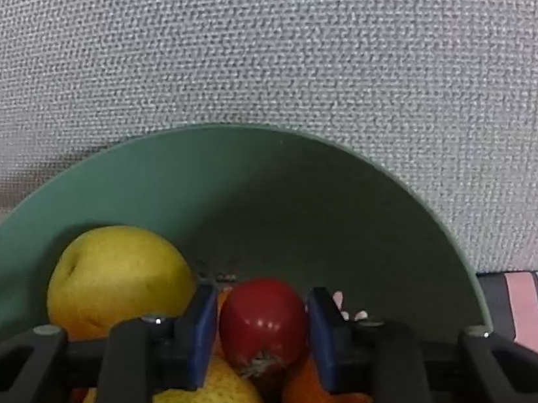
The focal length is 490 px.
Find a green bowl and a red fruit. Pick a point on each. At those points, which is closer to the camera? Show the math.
Green bowl: pixel (250, 201), depth ≈ 19.4 cm
Red fruit: pixel (261, 316), depth ≈ 12.8 cm
Compare the depths: 12.8 < 19.4
Answer: red fruit
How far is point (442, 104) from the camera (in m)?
0.160
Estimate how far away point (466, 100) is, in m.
0.157
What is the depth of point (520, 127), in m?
0.158
